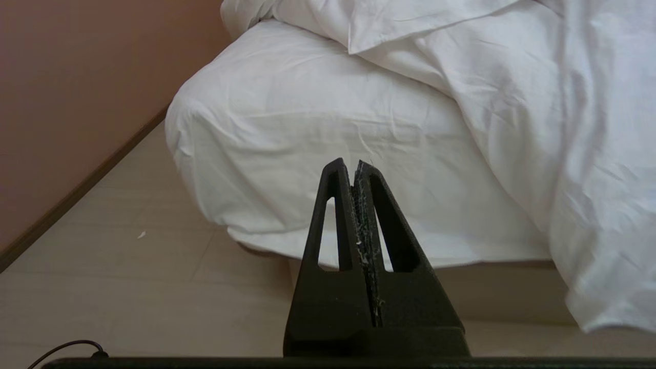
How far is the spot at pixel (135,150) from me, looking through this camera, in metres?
The distance from the camera to the spot at pixel (135,150) is 1.455 m.
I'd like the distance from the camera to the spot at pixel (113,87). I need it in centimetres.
Relative to the camera, the spot at pixel (113,87) sits at a depth of 136.2 cm.
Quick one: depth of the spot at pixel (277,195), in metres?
Along the camera's viewing axis, the spot at pixel (277,195) is 0.520 m out.
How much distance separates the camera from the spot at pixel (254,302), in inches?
Along the camera's viewing axis, the spot at pixel (254,302) is 32.8 in out.
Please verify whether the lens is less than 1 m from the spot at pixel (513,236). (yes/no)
Yes
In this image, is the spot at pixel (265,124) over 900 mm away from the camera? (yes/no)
No
